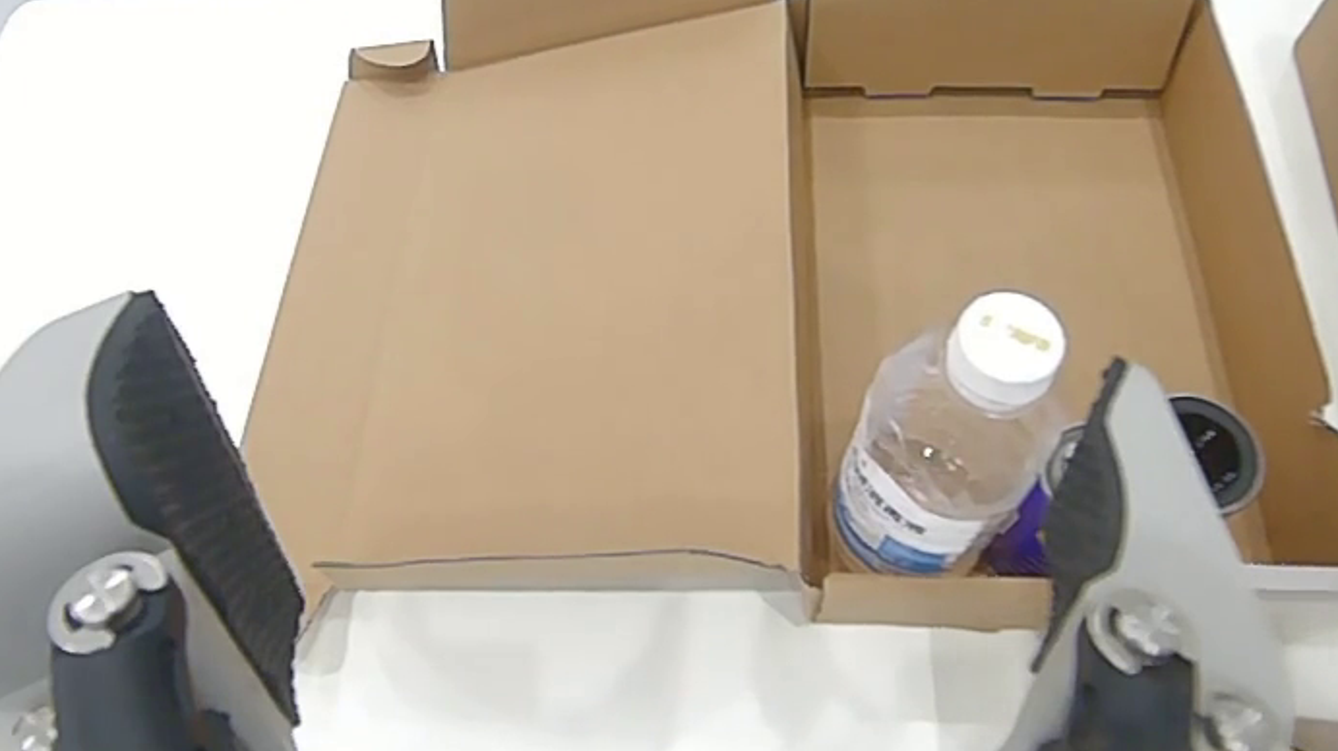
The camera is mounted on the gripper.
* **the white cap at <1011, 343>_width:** 3.0 cm
